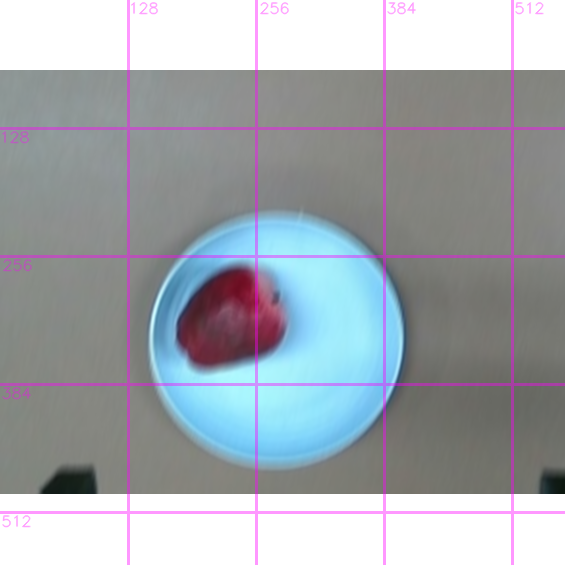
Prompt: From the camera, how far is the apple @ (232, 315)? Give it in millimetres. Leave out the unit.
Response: 544

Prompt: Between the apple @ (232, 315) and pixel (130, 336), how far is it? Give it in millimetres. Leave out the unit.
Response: 119

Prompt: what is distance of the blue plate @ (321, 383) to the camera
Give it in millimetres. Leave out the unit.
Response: 611

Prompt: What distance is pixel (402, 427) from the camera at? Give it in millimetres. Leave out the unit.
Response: 623

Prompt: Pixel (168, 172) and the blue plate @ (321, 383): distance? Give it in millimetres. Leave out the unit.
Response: 209

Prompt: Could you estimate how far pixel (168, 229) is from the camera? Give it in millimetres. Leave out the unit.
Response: 613

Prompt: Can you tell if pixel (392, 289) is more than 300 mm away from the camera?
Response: Yes.

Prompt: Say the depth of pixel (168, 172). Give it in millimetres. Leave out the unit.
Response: 608

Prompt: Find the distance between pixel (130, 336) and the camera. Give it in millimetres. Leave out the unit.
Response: 622

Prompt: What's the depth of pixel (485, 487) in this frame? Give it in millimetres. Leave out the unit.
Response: 625

